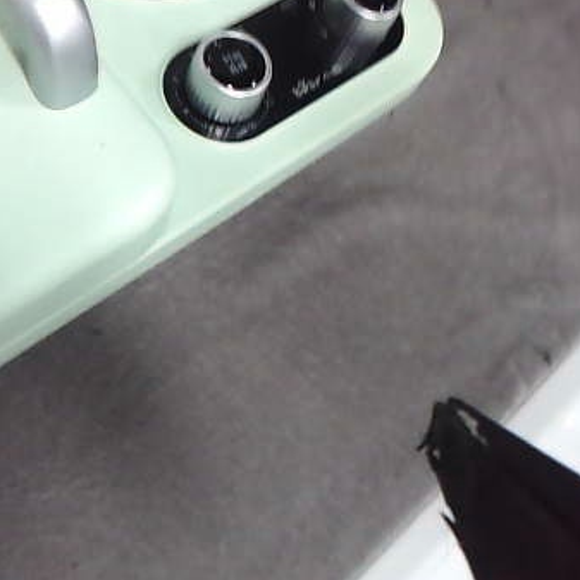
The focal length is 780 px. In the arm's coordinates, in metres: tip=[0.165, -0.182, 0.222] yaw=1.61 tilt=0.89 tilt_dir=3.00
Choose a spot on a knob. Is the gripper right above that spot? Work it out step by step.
Knob: pixel (229, 66)
Going straight down, the gripper lands at: (91, 575)
Gap right in the image ≈ 0.036 m
Gap up in the image ≈ 0.181 m
Image right, in the arm's axes = (cos(yaw), sin(yaw)) = (cos(1.61), sin(1.61)) = (-0.039, 0.999)
Image up, in the arm's axes = (-sin(yaw), cos(yaw)) = (-0.999, -0.039)
Move = gap right × image right + gap up × image up = 0.036 × (-0.039, 0.999) + 0.181 × (-0.999, -0.039) = (-0.182, 0.029) m
Goal = tip + move = (0.165, -0.182) + (-0.182, 0.029) = (-0.017, -0.153) m
Length of the move = √((-0.182)² + 0.029²) = 0.184 m
Lined up (within 0.02 m)? 0.184 ≥ 0.02, so no
